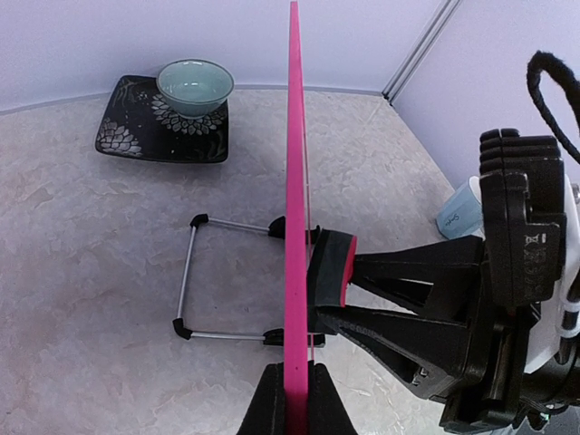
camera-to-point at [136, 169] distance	40.4 centimeters
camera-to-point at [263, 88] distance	61.5 centimeters
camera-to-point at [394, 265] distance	15.4 centimeters
